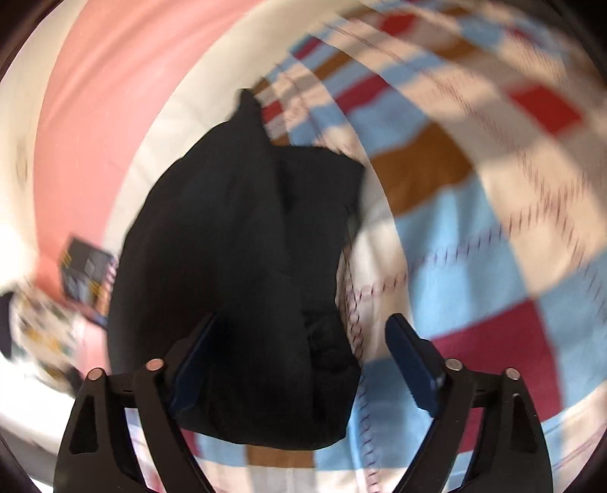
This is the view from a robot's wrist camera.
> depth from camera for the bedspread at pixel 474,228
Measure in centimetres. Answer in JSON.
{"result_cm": 10.2}
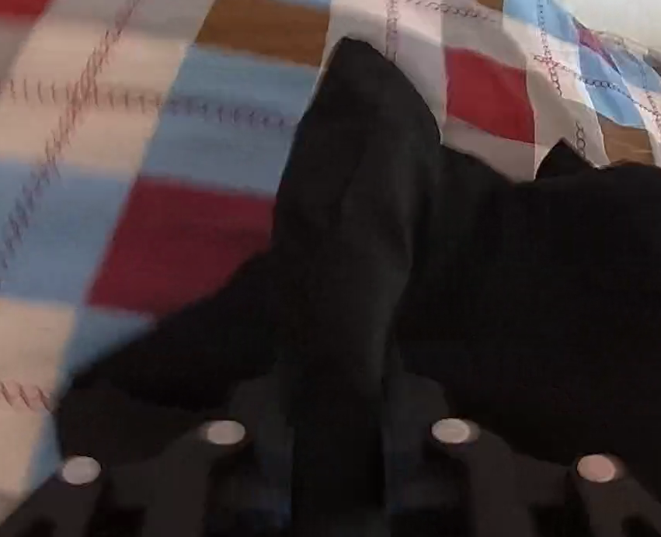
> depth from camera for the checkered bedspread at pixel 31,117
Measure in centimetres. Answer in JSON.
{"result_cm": 19.0}
